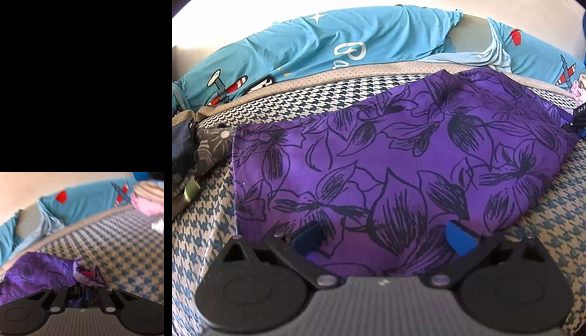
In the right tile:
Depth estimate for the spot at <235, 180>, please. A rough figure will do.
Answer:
~17 cm
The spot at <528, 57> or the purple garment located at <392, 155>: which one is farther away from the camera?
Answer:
the spot at <528, 57>
